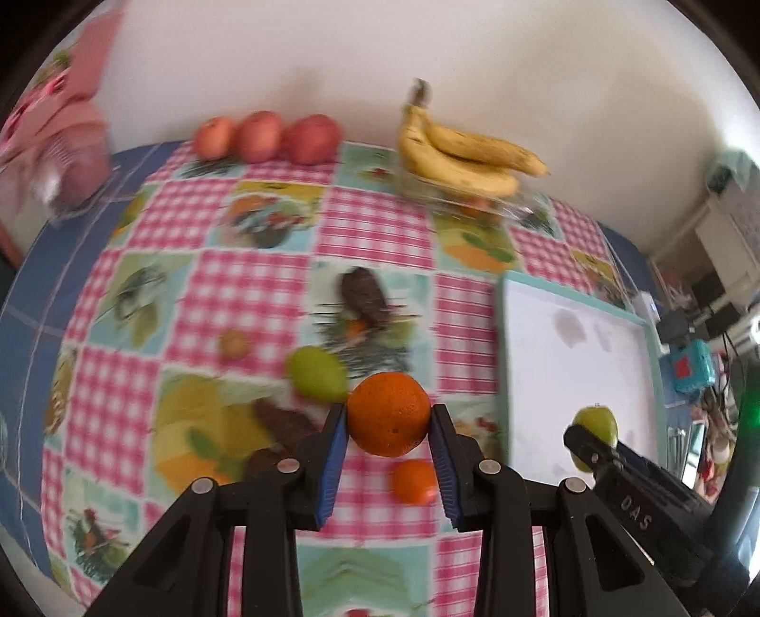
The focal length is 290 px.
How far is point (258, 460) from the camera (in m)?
0.17
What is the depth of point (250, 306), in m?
0.24
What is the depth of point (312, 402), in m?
0.22
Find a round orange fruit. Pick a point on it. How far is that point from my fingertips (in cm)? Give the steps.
Where the fingertips would meet: at (384, 410), depth ≈ 13.1 cm
Round orange fruit: at (389, 407), depth ≈ 10.6 cm
Ahead = object depth - fingertip depth = 10.6 - 13.1 = -2.5 cm
Right of the fingertips ≈ 0.2 cm
Down from the fingertips ≈ -0.7 cm
Total distance = √(ahead² + right² + down²) = √((-2.5)² + 0.2² + (-0.7)²) = 2.6 cm
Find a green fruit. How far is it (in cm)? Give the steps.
Pixel: (318, 376)
Opposite edges: (288, 374), (347, 374)
Apparent span = 347 - 288 = 59 px
Physical span ≈ 4.2 cm
Distance from the camera = focal length × physical span / apparent span = 290 × 4.2 / 59 = 20.6 cm
